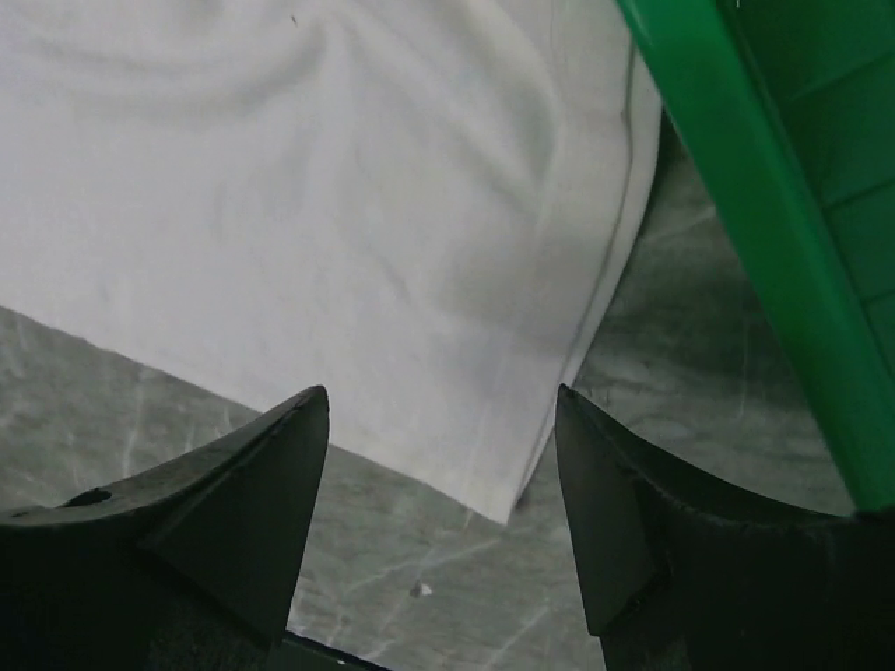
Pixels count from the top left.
Measure how far the green tray at column 785, row 140 is from the gripper's fingertips. I need it in inches. 3.9 in
